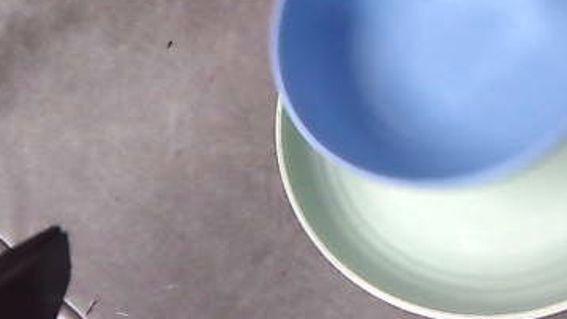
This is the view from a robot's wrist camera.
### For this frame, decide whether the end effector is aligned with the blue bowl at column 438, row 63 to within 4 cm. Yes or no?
No.

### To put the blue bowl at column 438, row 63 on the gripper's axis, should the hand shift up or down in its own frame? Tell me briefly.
Move down.

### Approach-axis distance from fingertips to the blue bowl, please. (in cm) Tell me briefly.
The blue bowl: 20.3 cm.

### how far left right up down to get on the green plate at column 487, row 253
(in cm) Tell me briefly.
Adjust 6.8 cm to the right and 11.2 cm down.

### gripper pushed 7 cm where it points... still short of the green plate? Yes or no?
Yes.

